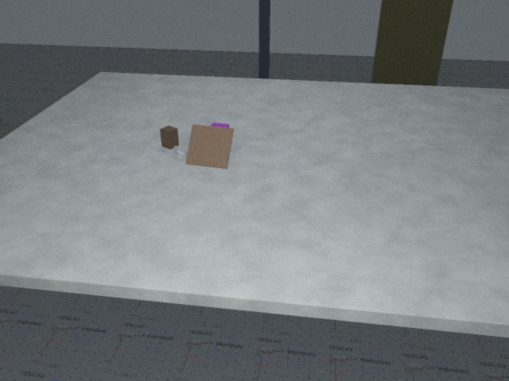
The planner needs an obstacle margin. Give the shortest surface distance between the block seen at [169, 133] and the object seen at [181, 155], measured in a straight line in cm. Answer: 1.6 centimetres.
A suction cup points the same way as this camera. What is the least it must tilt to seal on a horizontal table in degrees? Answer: 60 degrees.
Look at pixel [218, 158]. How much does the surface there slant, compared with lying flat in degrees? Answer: 51 degrees.
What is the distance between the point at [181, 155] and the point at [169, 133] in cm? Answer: 8.3 centimetres.
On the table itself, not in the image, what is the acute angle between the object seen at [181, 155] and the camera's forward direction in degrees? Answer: 24 degrees.
